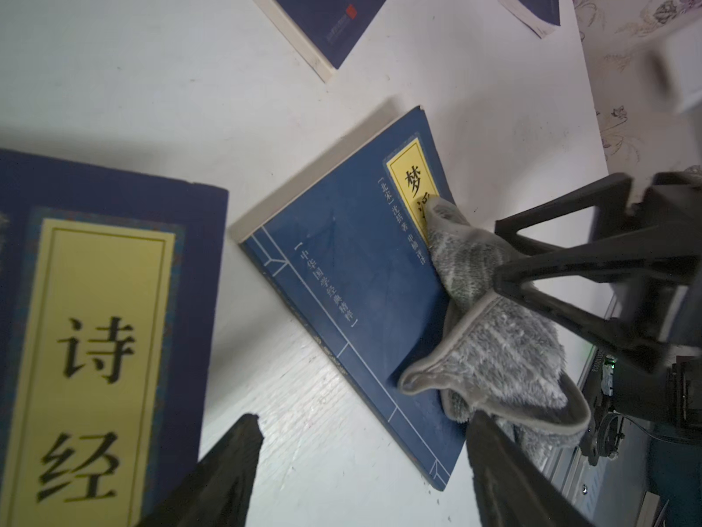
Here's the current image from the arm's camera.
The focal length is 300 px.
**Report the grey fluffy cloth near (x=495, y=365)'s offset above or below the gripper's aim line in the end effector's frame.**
5.0 centimetres down

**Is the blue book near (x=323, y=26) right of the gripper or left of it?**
Left

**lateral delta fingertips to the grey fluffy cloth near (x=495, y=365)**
8.0 centimetres to the right

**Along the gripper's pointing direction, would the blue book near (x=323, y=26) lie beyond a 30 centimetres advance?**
No

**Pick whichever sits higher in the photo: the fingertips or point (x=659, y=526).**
The fingertips

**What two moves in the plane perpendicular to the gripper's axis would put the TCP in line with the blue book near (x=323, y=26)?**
2.4 centimetres to the left and 12.2 centimetres up

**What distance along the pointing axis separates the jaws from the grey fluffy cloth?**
About 7.4 centimetres

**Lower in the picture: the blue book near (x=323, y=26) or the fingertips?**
The fingertips

